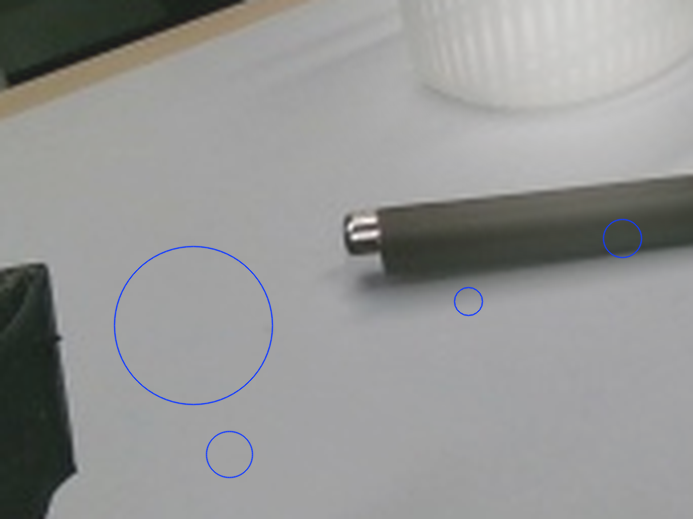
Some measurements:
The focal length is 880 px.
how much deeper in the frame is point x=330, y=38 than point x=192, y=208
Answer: 4.3 in.
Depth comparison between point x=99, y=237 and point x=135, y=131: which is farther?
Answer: Point x=135, y=131.
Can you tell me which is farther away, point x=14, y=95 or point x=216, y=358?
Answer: Point x=14, y=95.
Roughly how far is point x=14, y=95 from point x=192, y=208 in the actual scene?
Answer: 9.2 in.
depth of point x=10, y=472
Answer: 3.3 in.
